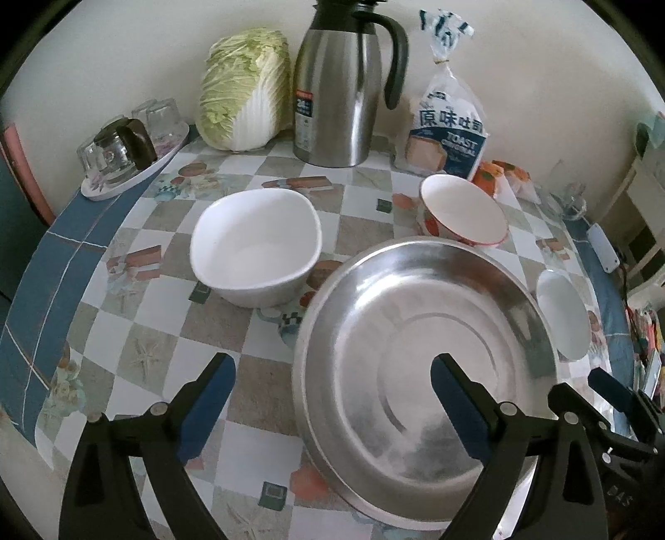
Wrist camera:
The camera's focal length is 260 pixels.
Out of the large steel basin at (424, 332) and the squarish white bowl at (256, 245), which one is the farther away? The more distant is the squarish white bowl.
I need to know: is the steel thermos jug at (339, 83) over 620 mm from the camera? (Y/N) N
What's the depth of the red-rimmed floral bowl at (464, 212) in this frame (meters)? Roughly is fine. Roughly 0.29 m.
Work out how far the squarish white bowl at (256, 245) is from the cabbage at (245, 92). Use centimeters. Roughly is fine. It comes to 22 cm.
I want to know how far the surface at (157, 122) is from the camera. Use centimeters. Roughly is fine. Maybe 34 cm.
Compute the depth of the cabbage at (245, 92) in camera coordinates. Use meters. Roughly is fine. I'd say 0.26 m.
